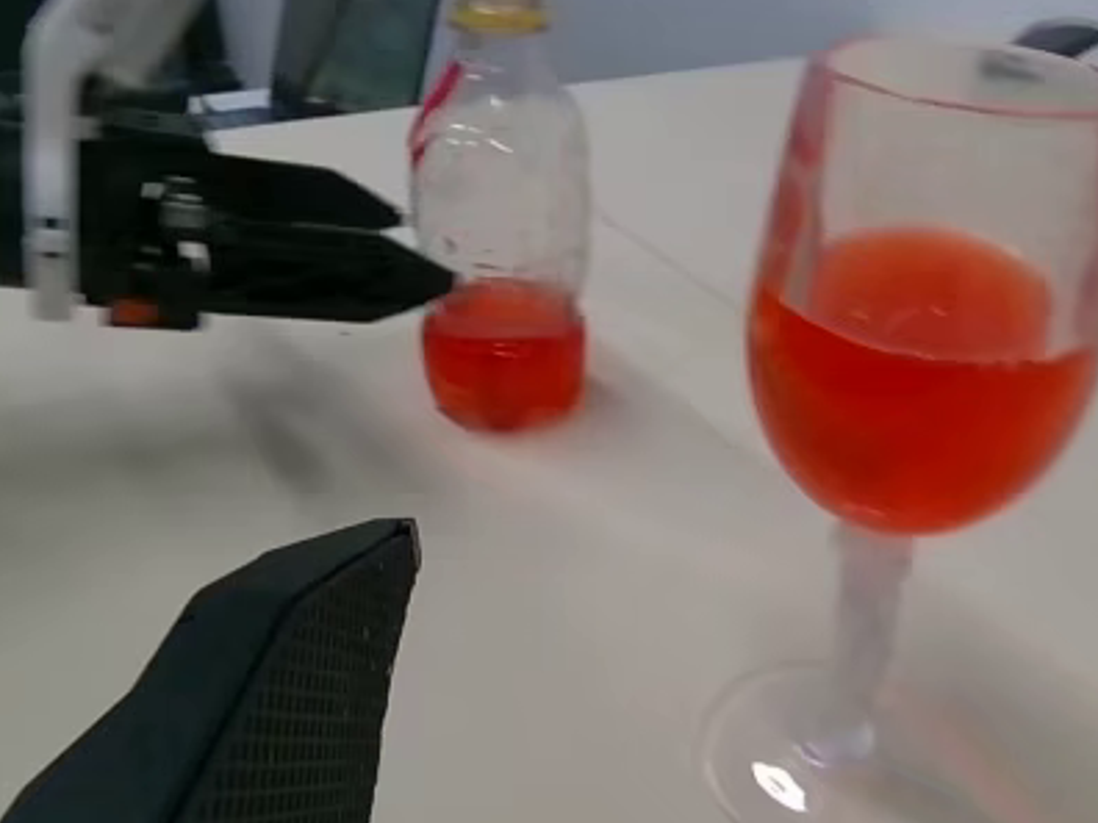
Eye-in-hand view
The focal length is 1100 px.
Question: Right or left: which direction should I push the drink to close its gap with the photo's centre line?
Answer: left

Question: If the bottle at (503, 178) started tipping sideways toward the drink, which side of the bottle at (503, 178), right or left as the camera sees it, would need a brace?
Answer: right

